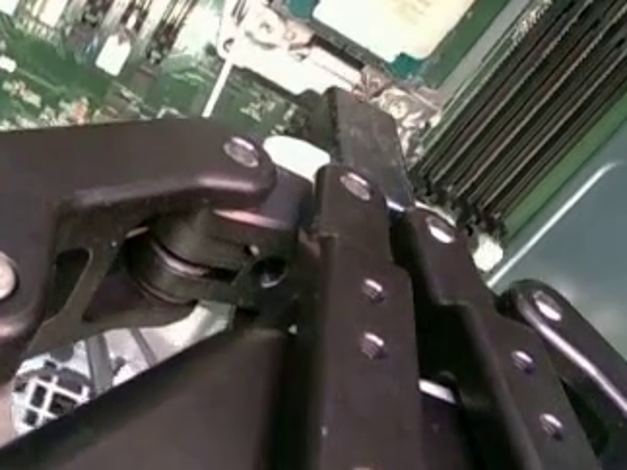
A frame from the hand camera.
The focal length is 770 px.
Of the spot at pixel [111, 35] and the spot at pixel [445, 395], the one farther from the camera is the spot at pixel [111, 35].
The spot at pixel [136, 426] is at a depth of 7 cm.
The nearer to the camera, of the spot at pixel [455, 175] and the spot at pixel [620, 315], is the spot at pixel [620, 315].
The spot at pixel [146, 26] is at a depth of 22 cm.
